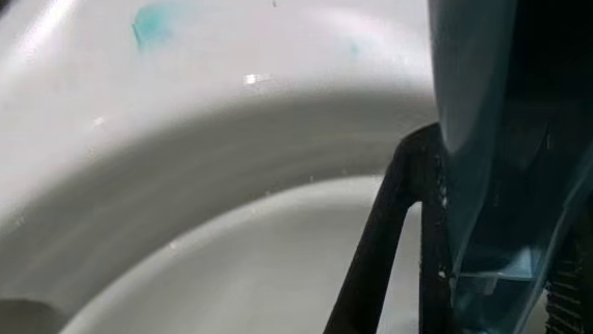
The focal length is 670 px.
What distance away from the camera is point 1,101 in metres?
0.231

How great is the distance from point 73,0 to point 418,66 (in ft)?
0.390

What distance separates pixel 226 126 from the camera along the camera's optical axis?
0.216m

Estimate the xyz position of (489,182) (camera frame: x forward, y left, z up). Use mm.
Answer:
(75, -22, -2)

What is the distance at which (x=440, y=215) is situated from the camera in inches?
3.75

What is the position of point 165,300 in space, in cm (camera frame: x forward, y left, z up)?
(27.7, 4.9, -5.2)

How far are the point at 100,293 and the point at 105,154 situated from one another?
2.83 inches

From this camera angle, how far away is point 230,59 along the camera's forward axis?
214 millimetres

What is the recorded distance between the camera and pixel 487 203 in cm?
7.8

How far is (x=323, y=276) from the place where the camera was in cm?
28.3

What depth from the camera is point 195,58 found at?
21.8 cm

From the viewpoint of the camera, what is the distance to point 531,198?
0.076m

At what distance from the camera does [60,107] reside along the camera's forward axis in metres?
0.224

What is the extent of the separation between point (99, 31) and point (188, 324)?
121 millimetres

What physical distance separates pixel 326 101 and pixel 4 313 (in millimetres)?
127

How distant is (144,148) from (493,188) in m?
0.157

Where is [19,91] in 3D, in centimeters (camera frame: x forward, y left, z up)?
(23.1, 8.4, 2.4)
